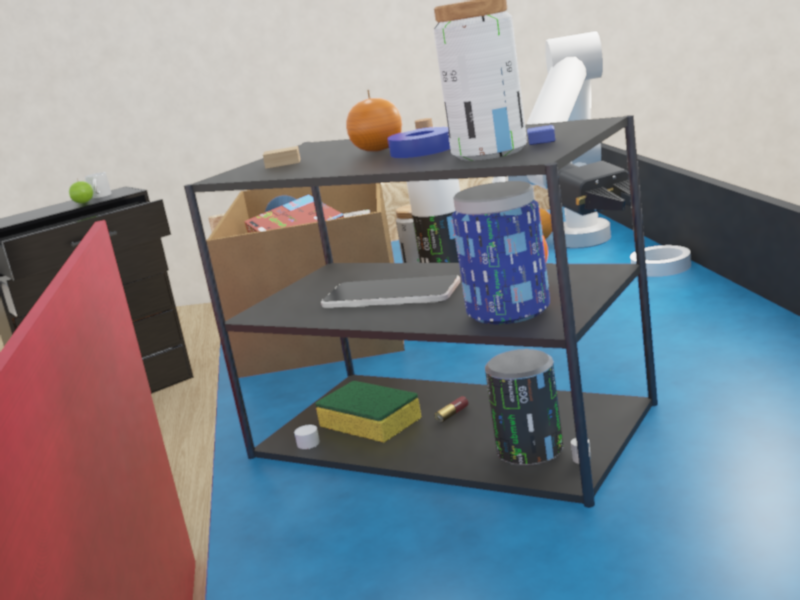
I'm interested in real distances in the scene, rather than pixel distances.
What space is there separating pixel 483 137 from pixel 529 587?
417mm

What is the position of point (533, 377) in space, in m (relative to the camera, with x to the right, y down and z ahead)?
(0.140, 0.081, 0.972)

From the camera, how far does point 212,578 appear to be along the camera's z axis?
917 mm

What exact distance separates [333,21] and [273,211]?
2569 mm

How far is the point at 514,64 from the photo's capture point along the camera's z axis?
2.910 ft

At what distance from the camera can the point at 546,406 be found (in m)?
0.987

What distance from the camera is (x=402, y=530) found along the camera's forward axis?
0.944m

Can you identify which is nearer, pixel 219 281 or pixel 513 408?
pixel 513 408

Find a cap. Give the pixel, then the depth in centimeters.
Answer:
(307, 437), 113.1 centimeters

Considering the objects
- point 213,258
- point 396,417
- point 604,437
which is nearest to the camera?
point 604,437

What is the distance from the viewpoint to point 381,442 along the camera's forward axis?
3.672 ft

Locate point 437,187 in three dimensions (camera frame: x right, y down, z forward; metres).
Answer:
(0.063, -0.188, 1.553)

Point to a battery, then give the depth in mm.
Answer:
[451, 409], 1149 mm

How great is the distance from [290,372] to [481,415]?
0.382 m

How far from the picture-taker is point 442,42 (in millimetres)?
879

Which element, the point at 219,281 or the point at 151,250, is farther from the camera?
the point at 151,250

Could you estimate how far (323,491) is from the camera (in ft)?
3.436

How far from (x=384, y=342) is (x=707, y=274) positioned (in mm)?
553

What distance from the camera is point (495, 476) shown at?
0.998m
